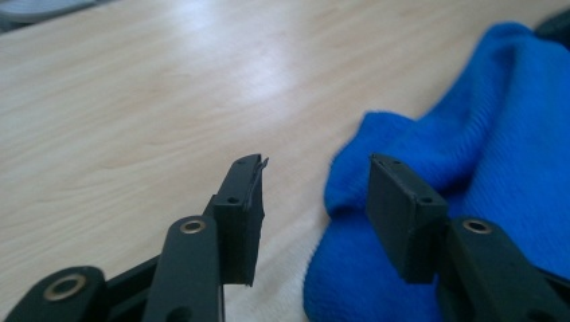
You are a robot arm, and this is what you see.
Q1. Distance, the surface at (331, 109) to the surface at (304, 226) in metres? Roughly is fine.
A1. 0.09m

Q2. How much distance lies between the surface at (537, 306) and the surface at (221, 227), point to point in metres? Roughly is fine.
A2. 0.06m

Q3. Give me the depth of the surface at (221, 227). Measure in metres. Roughly is fine.
A3. 0.07m

Q4. How far does the surface at (537, 306) lie from the point of view of this shot in metres? Roughly is fine.
A4. 0.05m

Q5. Compare the surface at (304, 226) with the surface at (307, 301): which one is closer to the camera?
A5. the surface at (307, 301)

